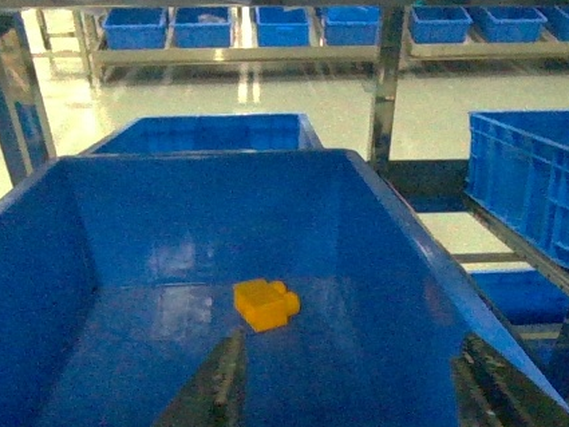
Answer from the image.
**Question:** The orange-yellow block: how wide?
**Answer:** about 3.0 in

**Question:** camera to the orange-yellow block distance pls
**Answer:** about 23.1 in

